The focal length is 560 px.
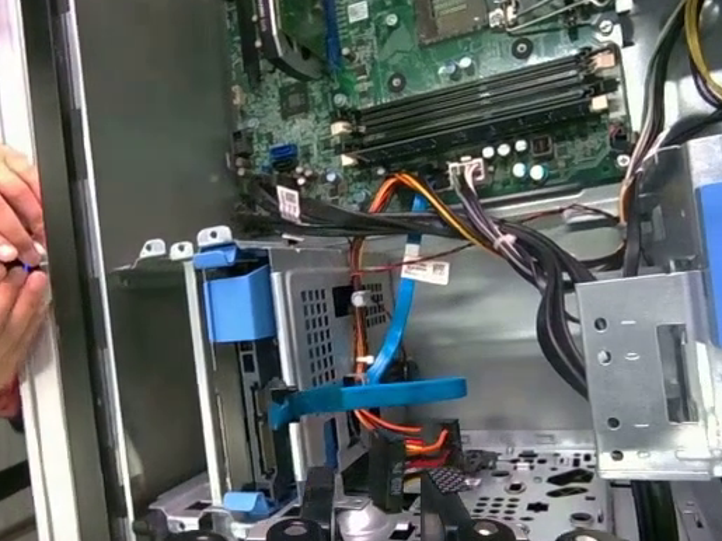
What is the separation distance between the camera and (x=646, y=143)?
290 millimetres

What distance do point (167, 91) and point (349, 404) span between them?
0.230 m

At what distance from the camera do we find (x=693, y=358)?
162 millimetres

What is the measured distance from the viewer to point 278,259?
0.784 ft

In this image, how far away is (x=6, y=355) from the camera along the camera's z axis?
1.518 feet

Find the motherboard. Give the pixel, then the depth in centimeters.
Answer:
(460, 20), 33.0 centimeters

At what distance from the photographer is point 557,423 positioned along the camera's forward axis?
33.0 centimetres

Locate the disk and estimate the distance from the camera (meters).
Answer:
(237, 306), 0.228 meters

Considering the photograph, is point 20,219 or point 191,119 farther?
point 20,219

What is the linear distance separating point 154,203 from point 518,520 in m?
0.235

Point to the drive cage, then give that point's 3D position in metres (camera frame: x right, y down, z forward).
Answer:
(321, 330), at (-0.019, 0.028, 0.265)

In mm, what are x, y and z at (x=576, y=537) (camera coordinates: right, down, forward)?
(43, 53, 110)

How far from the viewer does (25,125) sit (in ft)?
1.671

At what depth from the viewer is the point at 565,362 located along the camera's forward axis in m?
0.211

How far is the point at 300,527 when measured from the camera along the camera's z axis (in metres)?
0.116

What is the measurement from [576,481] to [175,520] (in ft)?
0.632

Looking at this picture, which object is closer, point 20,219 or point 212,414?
point 212,414

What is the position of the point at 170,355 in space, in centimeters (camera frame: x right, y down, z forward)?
(-10.4, 4.6, 30.0)

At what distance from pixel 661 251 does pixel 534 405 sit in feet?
0.439

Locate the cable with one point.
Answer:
(383, 390)
